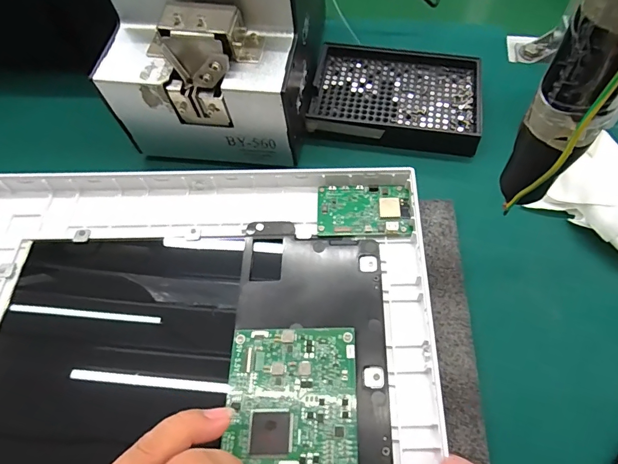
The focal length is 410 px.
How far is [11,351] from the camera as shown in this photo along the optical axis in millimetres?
1114

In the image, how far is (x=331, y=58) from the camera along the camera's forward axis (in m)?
0.36

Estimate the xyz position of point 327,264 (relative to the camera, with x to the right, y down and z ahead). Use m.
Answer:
(0.013, 0.020, 0.262)

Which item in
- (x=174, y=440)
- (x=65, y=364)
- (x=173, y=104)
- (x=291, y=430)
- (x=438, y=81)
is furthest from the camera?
(x=65, y=364)

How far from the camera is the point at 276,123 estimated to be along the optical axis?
28.0 cm

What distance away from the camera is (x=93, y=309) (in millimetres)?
1179

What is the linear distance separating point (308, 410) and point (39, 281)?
99.5cm

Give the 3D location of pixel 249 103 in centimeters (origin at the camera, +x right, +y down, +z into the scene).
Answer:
(-3.7, -8.2, 26.7)

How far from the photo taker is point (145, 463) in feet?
0.55

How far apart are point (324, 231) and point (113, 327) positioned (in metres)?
1.16

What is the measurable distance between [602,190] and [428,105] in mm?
143

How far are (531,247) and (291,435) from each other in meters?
0.20

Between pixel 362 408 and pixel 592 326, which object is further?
pixel 592 326

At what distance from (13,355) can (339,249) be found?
1186mm

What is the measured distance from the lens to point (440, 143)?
319 mm

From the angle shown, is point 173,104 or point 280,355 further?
point 173,104

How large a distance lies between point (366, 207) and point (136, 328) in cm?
116.9

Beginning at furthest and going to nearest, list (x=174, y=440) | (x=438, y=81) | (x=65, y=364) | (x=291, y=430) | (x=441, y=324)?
(x=65, y=364) → (x=438, y=81) → (x=441, y=324) → (x=291, y=430) → (x=174, y=440)

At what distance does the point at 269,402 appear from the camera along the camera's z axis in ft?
0.73

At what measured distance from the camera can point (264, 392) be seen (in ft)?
0.74

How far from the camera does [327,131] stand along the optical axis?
329 millimetres

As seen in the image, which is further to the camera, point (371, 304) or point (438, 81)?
point (438, 81)

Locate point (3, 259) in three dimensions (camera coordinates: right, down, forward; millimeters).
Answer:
(-203, 18, 294)
